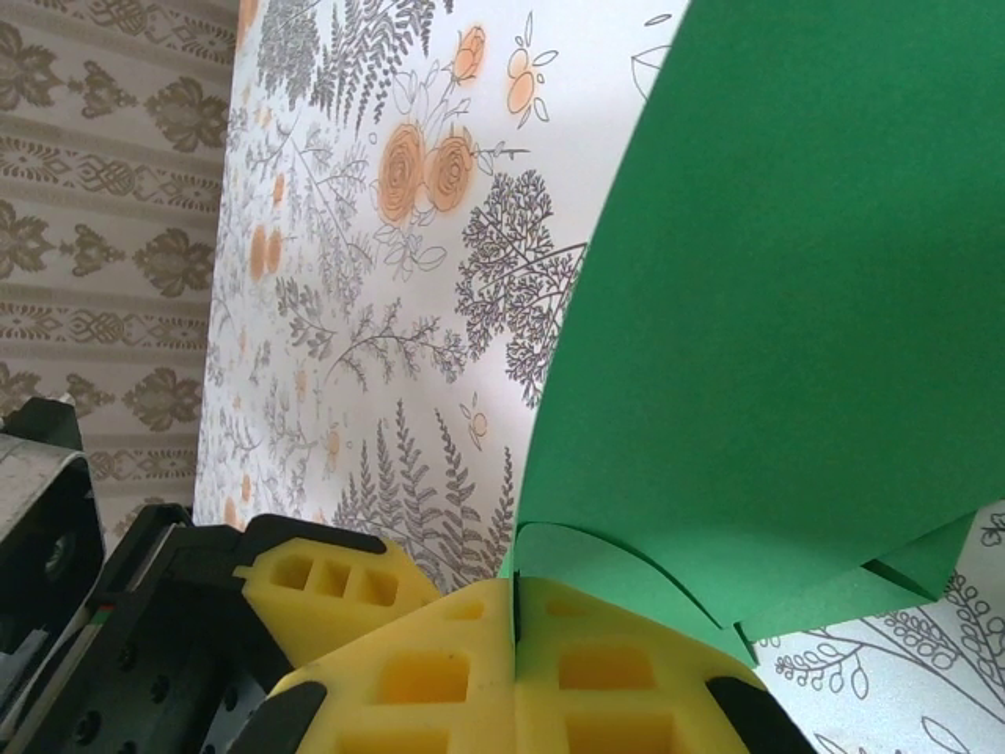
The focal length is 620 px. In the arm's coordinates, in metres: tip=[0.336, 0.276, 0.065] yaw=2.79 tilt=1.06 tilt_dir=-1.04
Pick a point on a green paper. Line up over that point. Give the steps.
Green paper: pixel (773, 407)
Where the gripper would land: (626, 589)
Offset right in the image ≈ 0.031 m
Offset up in the image ≈ 0.028 m
Image right, in the arm's axes = (cos(yaw), sin(yaw)) = (cos(2.79), sin(2.79)) = (-0.939, 0.344)
Image up, in the arm's axes = (-sin(yaw), cos(yaw)) = (-0.344, -0.939)
Move = offset right × image right + offset up × image up = 0.031 × (-0.939, 0.344) + 0.028 × (-0.344, -0.939) = (-0.039, -0.016) m
Target = tip + move = (0.336, 0.276) + (-0.039, -0.016) = (0.297, 0.260) m
Length of the move = √((-0.039)² + (-0.016)²) = 0.042 m
Lined up before the move (within 0.02 m)? 0.042 ≥ 0.02, so no
